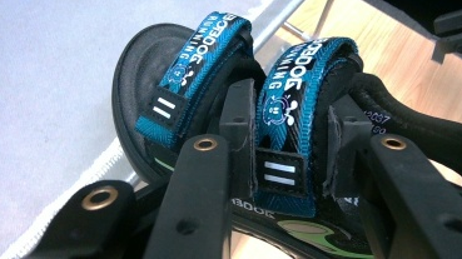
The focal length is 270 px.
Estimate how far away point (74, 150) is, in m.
0.180
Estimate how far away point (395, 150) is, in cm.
7.3
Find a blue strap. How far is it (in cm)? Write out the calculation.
Location: (209, 49)
Endpoints: (148, 139), (241, 18)
Span in the image = sqrt((241 - 148)^2 + (139 - 18)^2) = 153 px
Real span: about 6.7 cm
Depth = focal length * real span / span in the image = 270 * 6.7 / 153 = 11.8 cm
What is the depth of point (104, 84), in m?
0.206
